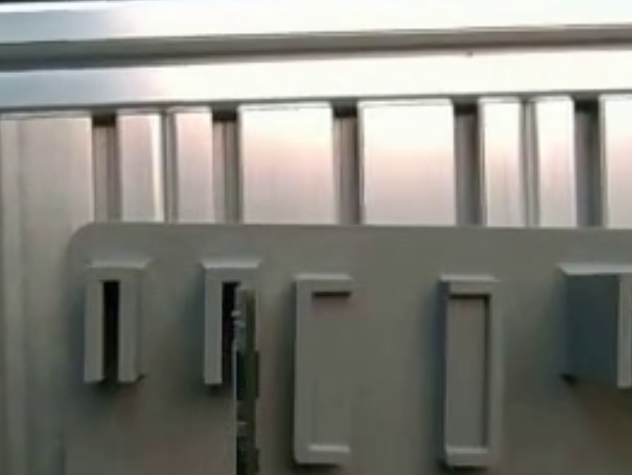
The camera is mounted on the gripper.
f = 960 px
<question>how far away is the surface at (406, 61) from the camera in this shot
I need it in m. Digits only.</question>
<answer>0.326</answer>
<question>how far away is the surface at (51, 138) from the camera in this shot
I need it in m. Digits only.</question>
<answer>0.310</answer>
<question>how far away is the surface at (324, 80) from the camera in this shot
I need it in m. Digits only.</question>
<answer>0.322</answer>
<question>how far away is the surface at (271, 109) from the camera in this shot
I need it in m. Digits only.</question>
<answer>0.320</answer>
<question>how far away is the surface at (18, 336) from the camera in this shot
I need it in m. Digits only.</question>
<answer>0.305</answer>
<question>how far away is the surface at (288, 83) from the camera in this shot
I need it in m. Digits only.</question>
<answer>0.320</answer>
